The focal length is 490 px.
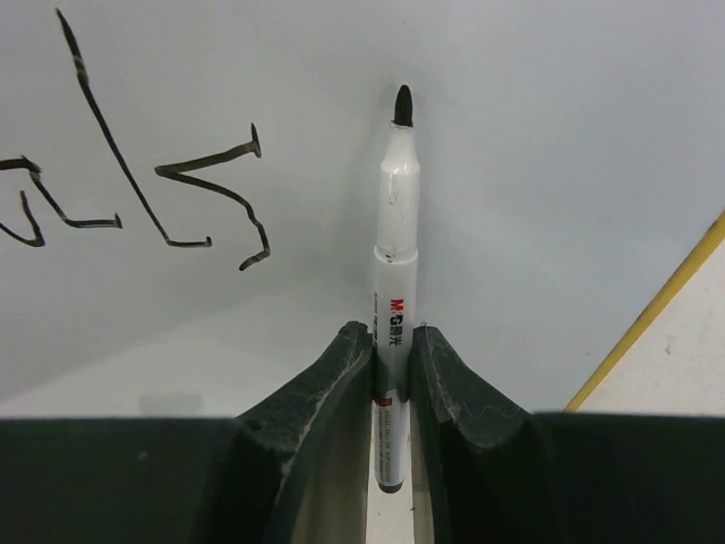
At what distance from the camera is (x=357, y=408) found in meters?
0.094

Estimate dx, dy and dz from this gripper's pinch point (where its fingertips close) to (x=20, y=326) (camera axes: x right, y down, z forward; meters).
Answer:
(-0.112, -0.001, 0.006)

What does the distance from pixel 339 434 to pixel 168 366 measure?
0.435ft

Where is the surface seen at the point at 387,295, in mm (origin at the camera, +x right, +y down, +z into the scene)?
(6, 6, 117)

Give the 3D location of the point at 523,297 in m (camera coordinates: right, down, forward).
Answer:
(0.058, 0.009, 0.171)

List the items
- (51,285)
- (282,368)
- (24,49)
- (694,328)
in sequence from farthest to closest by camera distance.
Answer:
(694,328) → (282,368) → (51,285) → (24,49)

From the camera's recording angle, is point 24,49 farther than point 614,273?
No

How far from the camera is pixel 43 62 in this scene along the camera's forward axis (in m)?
0.090

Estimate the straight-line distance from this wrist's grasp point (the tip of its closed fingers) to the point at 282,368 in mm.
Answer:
64

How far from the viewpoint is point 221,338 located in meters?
0.175

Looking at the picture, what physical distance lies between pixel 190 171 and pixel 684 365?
0.312 metres

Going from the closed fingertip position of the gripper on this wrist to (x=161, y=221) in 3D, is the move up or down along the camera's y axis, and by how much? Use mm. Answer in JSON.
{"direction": "up", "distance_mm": 31}

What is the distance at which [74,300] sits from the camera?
0.149m

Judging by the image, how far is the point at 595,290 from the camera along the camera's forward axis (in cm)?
17.4

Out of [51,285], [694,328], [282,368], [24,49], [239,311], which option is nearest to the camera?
[24,49]

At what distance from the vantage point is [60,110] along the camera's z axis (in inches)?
3.86

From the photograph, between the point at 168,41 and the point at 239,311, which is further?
the point at 239,311

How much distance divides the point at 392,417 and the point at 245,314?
0.061 metres

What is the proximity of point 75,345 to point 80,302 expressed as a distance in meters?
0.026

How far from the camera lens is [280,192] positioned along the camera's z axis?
0.120m

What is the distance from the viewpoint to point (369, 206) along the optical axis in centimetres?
12.7

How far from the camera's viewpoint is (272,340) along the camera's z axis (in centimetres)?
18.0

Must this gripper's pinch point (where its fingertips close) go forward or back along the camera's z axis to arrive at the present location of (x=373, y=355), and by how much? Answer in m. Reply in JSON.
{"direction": "back", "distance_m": 0.024}

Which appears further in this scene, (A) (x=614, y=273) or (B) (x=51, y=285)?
(A) (x=614, y=273)

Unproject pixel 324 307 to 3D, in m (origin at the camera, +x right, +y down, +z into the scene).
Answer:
(-0.012, 0.012, 0.166)

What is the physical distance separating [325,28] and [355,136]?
0.025 meters

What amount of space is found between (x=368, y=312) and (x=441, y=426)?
100mm
